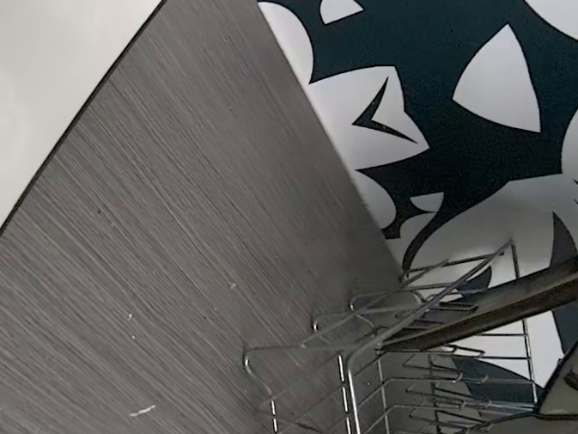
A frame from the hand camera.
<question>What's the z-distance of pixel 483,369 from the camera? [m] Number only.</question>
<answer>0.960</answer>
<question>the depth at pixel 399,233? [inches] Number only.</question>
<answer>30.2</answer>
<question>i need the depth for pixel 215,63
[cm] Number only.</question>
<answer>45.3</answer>
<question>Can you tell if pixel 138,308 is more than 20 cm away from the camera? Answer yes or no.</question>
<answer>yes</answer>
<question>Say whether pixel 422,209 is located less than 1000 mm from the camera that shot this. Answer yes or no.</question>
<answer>yes</answer>
